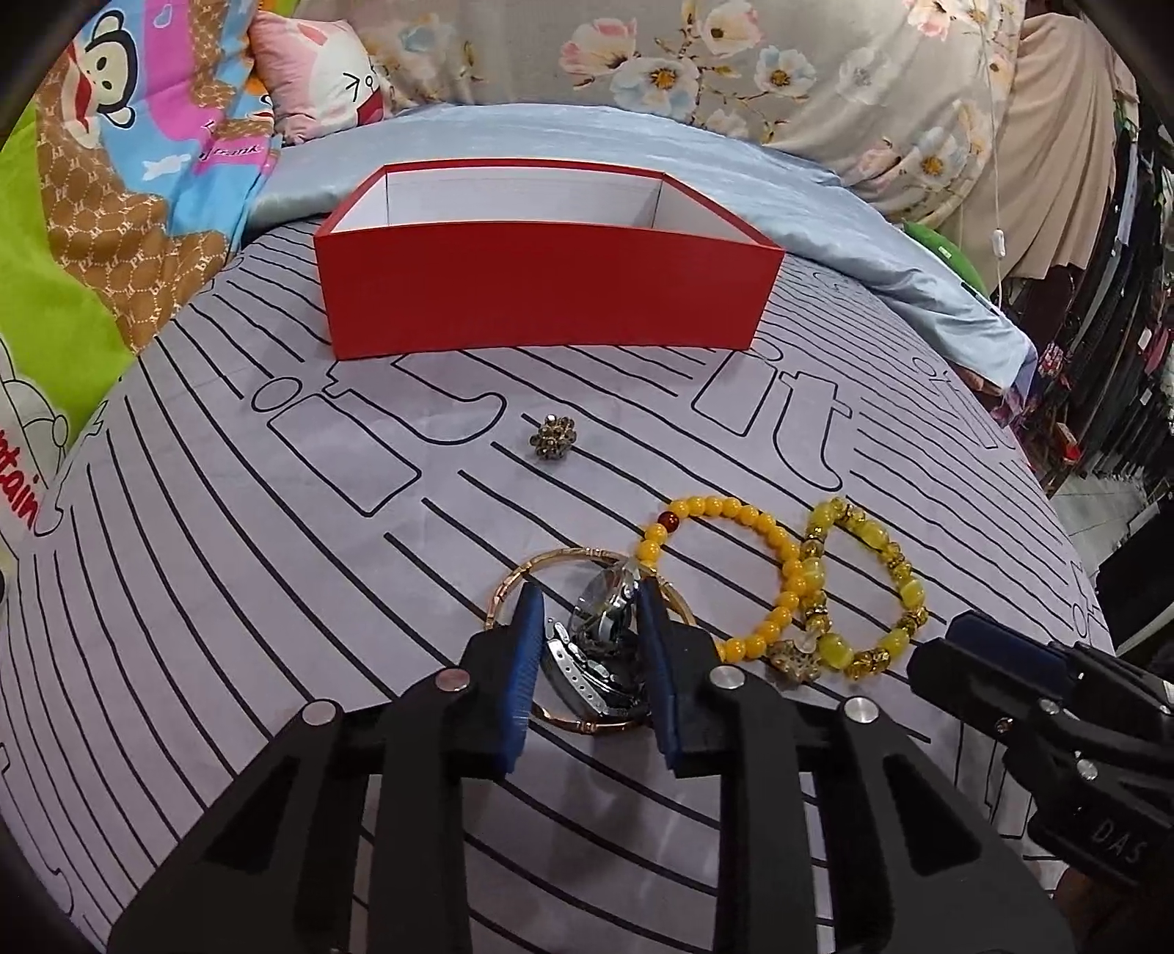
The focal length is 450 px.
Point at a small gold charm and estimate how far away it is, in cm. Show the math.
Pixel: (554, 438)
Edge pixels: (536, 456), (573, 419)
Size in pixels = √((573 - 536)² + (456 - 419)²) = 52 px
Physical size ≈ 1.9 cm
Depth = focal length × physical size / size in pixels = 450 × 1.9 / 52 = 16.4 cm
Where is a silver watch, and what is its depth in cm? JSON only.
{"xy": [598, 646], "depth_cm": 11.5}
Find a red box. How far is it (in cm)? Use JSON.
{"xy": [543, 293], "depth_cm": 19.2}
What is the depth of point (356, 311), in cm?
17.5
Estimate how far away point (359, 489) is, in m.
0.146
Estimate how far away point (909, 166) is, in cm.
76.6
